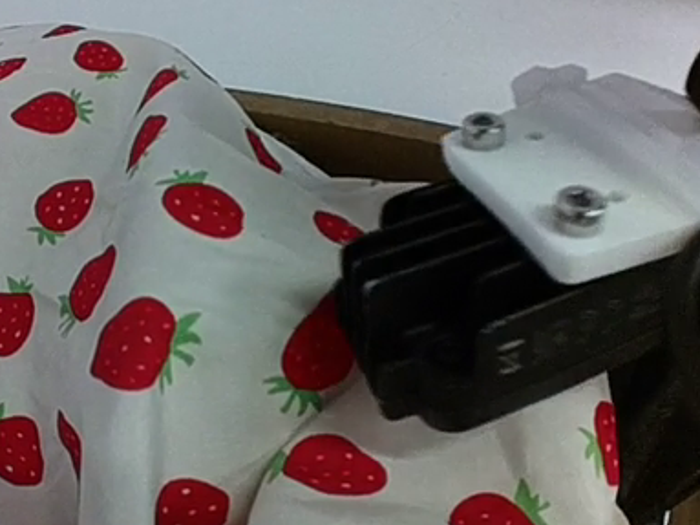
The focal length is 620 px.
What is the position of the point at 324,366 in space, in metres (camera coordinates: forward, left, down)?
(0.114, 0.005, 0.019)

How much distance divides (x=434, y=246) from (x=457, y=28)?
341 mm

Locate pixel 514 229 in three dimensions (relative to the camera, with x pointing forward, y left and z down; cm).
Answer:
(8.9, -2.4, -0.5)

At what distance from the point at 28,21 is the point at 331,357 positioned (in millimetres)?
468

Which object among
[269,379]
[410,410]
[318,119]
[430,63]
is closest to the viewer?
[410,410]

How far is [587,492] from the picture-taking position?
0.328ft

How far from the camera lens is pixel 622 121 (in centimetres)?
11.1

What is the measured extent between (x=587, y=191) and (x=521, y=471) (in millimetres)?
49

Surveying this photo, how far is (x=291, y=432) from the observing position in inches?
4.24

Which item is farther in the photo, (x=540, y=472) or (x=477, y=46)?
(x=477, y=46)

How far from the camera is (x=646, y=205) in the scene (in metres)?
0.091

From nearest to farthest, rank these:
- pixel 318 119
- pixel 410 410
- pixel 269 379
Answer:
pixel 410 410 < pixel 269 379 < pixel 318 119

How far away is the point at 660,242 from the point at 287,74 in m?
0.326

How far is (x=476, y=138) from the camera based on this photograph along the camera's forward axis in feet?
0.344

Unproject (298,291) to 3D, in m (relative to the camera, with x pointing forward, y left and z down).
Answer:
(0.120, 0.010, 0.006)

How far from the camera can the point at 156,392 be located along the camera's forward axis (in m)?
0.103

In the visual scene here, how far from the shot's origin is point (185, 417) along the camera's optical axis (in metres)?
0.104

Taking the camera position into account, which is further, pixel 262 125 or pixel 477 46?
pixel 477 46

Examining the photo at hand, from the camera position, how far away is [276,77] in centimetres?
37.8

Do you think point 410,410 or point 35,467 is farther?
point 35,467

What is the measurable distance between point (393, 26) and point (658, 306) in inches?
13.46

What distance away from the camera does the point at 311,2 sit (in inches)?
16.17

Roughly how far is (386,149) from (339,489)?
13.8 cm
